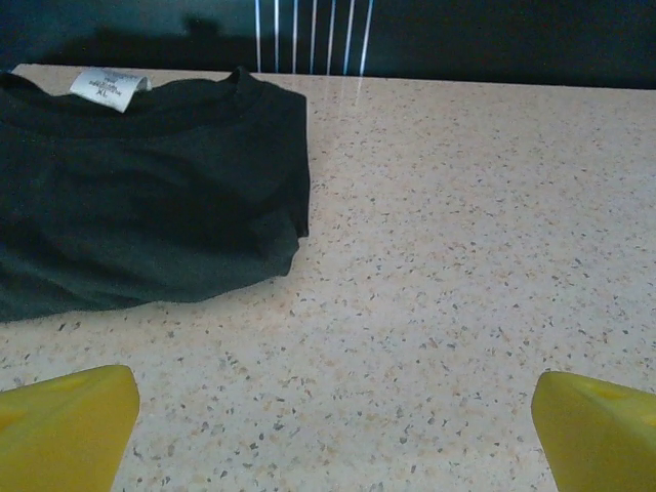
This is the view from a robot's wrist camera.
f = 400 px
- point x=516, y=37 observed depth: 0.428 m
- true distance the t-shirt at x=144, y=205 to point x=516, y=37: 0.428 m
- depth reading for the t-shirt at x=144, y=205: 0.196 m
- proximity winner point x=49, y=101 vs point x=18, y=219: point x=18, y=219
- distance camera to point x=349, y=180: 0.292 m
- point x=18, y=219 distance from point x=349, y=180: 0.196 m
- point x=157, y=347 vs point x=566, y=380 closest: point x=566, y=380
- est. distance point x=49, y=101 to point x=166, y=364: 0.177 m
